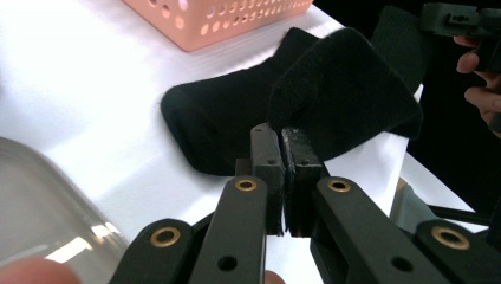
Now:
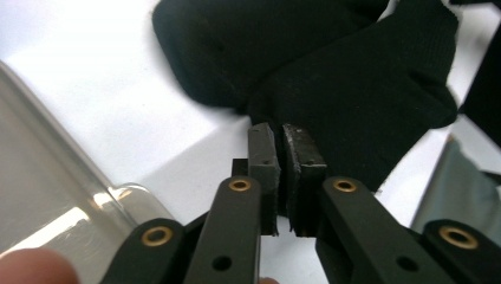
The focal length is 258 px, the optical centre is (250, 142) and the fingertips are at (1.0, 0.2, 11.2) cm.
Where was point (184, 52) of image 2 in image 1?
[191, 134]
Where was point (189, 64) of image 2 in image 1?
[195, 143]
